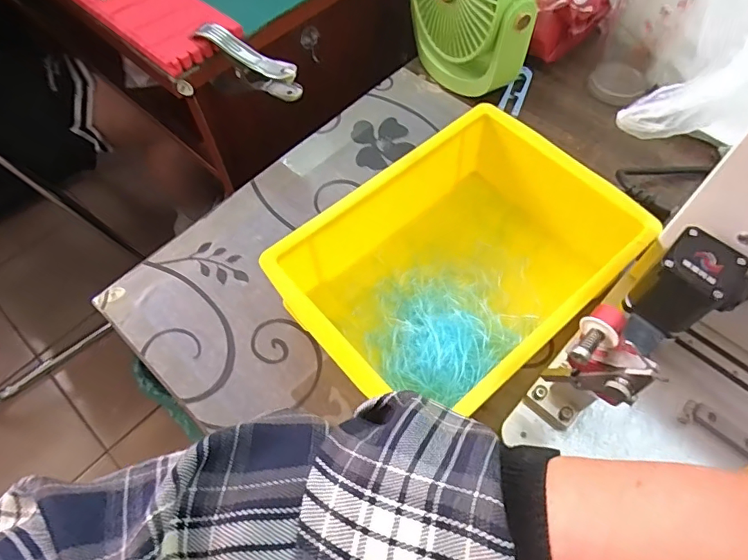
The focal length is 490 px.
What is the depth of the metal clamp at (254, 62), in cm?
43.7
